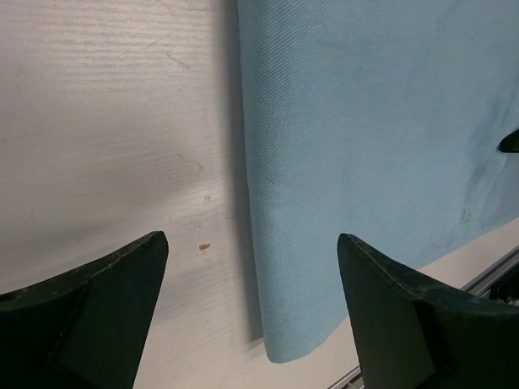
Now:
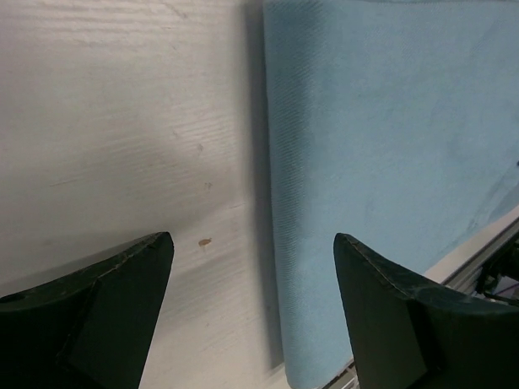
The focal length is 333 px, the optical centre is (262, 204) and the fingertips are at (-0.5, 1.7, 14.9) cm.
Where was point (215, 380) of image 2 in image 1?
[215, 375]
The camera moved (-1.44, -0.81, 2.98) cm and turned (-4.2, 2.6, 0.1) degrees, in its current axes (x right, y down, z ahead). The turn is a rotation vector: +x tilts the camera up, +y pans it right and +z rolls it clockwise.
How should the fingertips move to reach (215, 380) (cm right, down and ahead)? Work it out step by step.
Match in image 1: (215, 375)
Lens distortion: small
With the camera's turn undone = (215, 375) rotated by (4.2, -2.6, -0.1) degrees = (202, 346)
Disparity in y = 346 - 380 = -34 px
Pixels from centre = 346 - 204 = 142 px
Depth = (focal length * move down - pixels from centre * move ahead) / disparity = (333 * (-0.81) - 142 * 2.98) / (-34) = (-269.73 - 423.16) / (-34) = -692.89 / (-34) = 20.4 cm
Right of the camera = (x - centre x) * depth / focal length = (215 - 262) * 20.4 / 333 = -2.9 cm
Down from the camera = (y - centre y) * depth / focal length = (380 - 204) * 20.4 / 333 = 10.8 cm
From the fingertips = (right, down, depth) - fingertips = (-2.9, 10.8, 20.4) - (-0.5, 1.7, 14.9) = (-2.4, 9.1, 5.5) cm
Between the fingers? no
